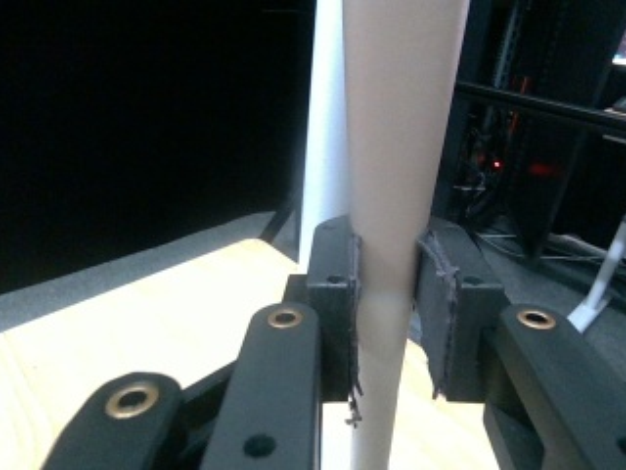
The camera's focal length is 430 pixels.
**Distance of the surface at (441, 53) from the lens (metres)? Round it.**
0.07

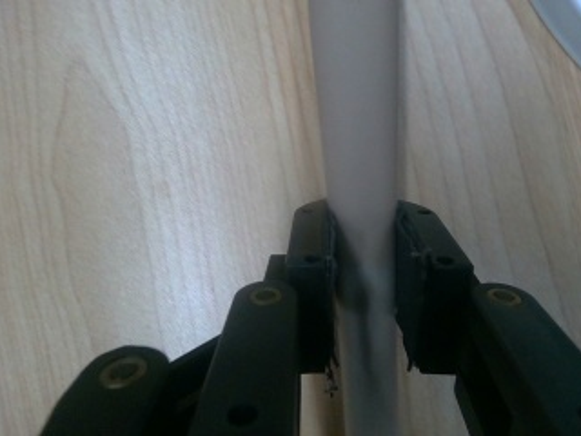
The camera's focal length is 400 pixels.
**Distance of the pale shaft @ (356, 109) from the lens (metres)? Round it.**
0.08

